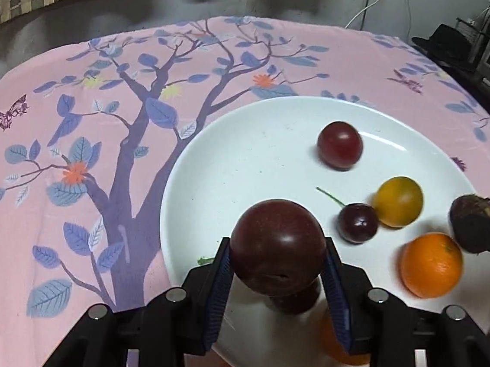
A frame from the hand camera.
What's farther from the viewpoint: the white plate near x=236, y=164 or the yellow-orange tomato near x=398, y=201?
That would be the white plate.
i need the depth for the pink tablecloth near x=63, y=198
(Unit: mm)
Approximately 166 mm.
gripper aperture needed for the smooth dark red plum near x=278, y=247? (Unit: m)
The smooth dark red plum near x=278, y=247: about 0.039 m.
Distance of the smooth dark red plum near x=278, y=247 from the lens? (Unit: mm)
The smooth dark red plum near x=278, y=247 sits about 95 mm away.
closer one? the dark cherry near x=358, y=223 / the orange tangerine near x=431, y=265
Should be the orange tangerine.
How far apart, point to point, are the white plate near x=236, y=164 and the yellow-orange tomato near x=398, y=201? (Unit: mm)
I'd say 124 mm.
